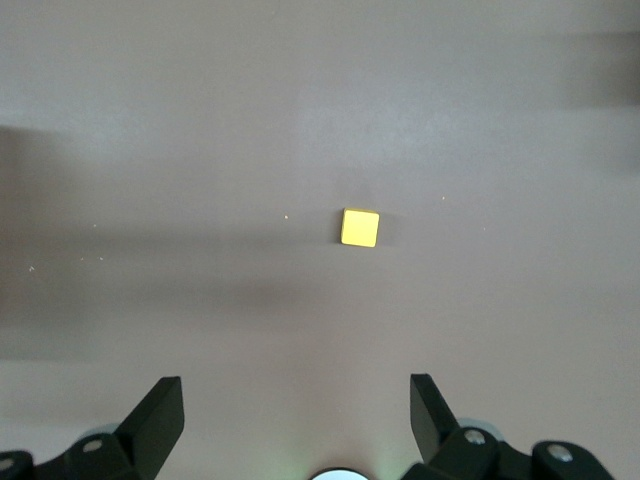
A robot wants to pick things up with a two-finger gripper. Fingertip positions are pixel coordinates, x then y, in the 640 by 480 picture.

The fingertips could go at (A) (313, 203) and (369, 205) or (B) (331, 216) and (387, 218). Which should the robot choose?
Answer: B

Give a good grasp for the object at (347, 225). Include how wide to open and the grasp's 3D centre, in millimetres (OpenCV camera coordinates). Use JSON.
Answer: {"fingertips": [[335, 224], [382, 227]], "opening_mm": 71, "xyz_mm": [56, -24, 592]}

